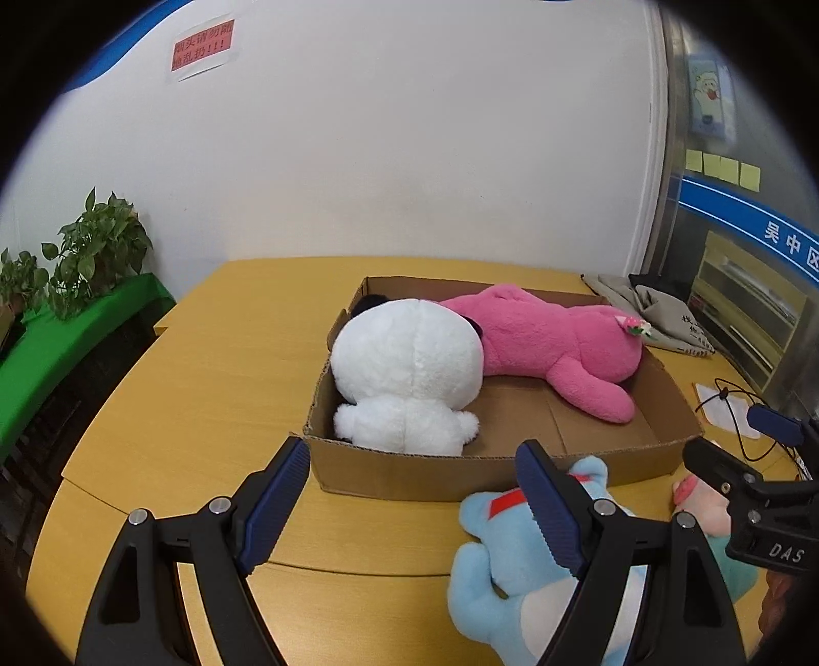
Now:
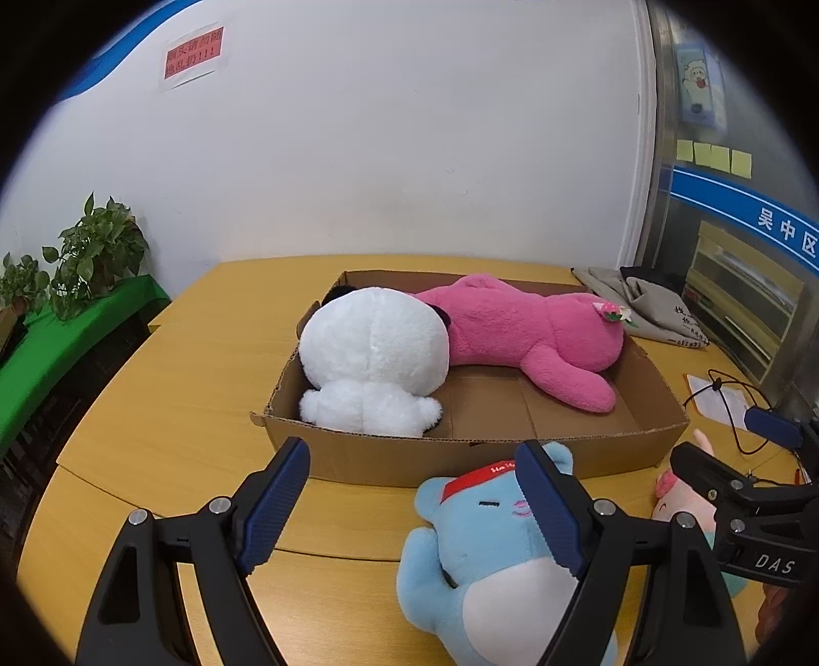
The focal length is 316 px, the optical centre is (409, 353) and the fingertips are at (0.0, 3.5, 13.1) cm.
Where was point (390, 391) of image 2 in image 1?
[434, 408]
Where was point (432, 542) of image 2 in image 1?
[483, 557]
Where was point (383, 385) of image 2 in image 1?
[426, 402]
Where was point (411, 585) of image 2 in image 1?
[462, 599]
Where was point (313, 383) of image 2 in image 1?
[347, 398]
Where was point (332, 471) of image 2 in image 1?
[376, 489]
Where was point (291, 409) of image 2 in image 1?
[325, 425]
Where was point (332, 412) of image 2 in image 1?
[373, 430]
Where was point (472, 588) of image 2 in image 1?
[528, 599]
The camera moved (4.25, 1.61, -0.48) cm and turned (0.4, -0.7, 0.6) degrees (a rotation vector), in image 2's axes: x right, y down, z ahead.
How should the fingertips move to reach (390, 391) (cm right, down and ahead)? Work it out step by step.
In image 1: (434, 408)
Lens distortion: small
Corrected for the turn = (434, 408) rotated by (-0.4, 0.7, -0.6) degrees = (439, 410)
Disparity in x = 439 − 390 = 49 px
Pixels from centre = 439 − 409 = 30 px
Depth = (focal length × move right − pixels from centre × move ahead) ÷ disparity = (316 × 4.25 − 30 × (-0.48)) ÷ 49 = (1343 − (-14.4)) ÷ 49 = 1357.4 ÷ 49 = 27.7 cm
Right of the camera = (x − centre x) × depth ÷ focal length = (390 − 409) × 27.7 ÷ 316 = -1.7 cm
Down from the camera = (y − centre y) × depth ÷ focal length = (391 − 353) × 27.7 ÷ 316 = 3.3 cm
From the fingertips = (right, down, depth) − fingertips = (-1.7, 3.3, 27.7) − (0.0, 3.5, 13.1) = (-1.7, -0.2, 14.6) cm
If I closed now, would that point be between the fingertips? no
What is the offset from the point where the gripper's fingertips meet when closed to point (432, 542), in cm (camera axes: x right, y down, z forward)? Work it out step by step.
In image 1: (483, 557)
Lens distortion: too large to triangulate
Depth by eye ≈ 19.8 cm
Right of the camera ≈ 1.7 cm
Down from the camera ≈ 13.6 cm
From the fingertips = (right, down, depth) − fingertips = (1.7, 13.6, 19.8) − (0.0, 3.5, 13.1) = (1.7, 10.1, 6.7) cm
If I closed now, would that point be between the fingertips? no
